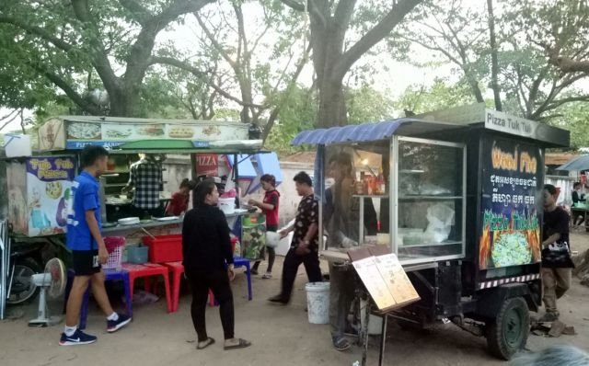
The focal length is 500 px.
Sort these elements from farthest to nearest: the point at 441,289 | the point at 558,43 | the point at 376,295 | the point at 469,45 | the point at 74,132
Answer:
the point at 469,45, the point at 558,43, the point at 74,132, the point at 441,289, the point at 376,295

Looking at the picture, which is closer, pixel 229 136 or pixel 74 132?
pixel 74 132

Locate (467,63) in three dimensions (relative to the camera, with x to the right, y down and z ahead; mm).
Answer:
(5089, -3515, 14617)

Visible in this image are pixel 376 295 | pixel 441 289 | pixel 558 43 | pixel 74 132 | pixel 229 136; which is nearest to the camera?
pixel 376 295

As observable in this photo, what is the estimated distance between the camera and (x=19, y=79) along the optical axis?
934cm

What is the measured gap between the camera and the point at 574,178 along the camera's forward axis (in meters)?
21.9

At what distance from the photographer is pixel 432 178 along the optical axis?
502cm

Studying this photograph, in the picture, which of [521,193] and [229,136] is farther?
[229,136]

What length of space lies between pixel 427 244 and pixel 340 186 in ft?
3.86

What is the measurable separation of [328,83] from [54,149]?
14.6 feet

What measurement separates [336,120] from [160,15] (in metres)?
3.67

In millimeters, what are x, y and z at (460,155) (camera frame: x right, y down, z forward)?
(1677, -274, 5004)

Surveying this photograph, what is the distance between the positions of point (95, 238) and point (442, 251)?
140 inches

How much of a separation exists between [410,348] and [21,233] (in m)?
5.03

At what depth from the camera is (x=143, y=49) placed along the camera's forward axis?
9.59 m

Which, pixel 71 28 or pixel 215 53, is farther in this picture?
pixel 215 53

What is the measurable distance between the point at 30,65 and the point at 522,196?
27.1 feet

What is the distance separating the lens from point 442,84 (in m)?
18.8

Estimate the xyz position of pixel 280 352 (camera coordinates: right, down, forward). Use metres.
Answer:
(-0.14, 1.72, 5.02)

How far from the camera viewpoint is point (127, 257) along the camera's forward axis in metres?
6.59

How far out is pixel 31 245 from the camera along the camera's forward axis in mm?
6680

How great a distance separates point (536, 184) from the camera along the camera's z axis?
5.59m

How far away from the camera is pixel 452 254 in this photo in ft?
16.3
